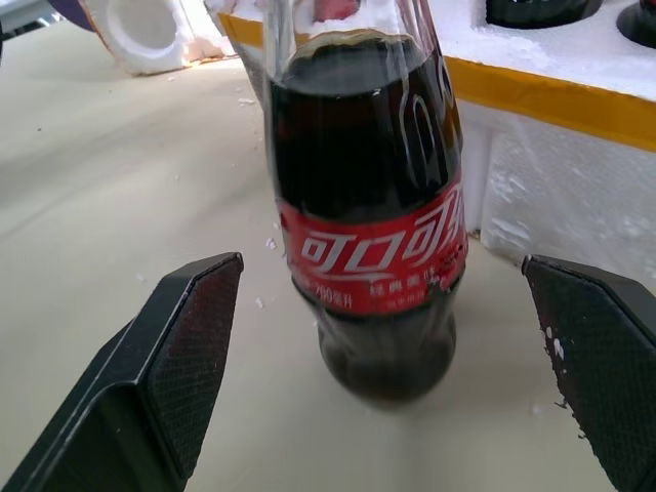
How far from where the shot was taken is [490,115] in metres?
0.144

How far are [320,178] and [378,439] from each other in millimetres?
110

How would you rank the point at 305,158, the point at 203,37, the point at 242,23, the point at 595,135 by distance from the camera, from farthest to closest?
the point at 203,37, the point at 242,23, the point at 595,135, the point at 305,158

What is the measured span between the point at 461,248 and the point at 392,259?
0.027 m

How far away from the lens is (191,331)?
7.0 cm

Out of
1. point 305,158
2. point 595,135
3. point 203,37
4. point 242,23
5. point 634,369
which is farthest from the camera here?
point 203,37

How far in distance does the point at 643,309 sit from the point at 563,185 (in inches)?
3.41

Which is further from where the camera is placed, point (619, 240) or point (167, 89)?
point (167, 89)

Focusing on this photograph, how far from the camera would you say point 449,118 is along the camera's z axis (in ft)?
0.314

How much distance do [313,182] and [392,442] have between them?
110 millimetres

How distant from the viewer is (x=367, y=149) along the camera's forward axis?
88mm

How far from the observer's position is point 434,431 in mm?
151

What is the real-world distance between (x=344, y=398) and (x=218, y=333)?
0.097 metres

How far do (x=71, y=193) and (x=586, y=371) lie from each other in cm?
34.1

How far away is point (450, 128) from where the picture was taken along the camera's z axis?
9.6 centimetres

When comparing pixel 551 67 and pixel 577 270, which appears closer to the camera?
pixel 577 270

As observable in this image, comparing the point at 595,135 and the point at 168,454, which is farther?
the point at 595,135

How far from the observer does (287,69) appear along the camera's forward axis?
9.0 centimetres

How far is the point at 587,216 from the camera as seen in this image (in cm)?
14.5

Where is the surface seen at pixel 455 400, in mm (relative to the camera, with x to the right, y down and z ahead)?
(51, 60, 156)

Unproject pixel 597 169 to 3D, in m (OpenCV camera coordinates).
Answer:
(0.088, -0.024, 0.129)

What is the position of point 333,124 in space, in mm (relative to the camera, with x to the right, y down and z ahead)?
(2, -26, 87)

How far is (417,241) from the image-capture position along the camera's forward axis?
0.099 meters
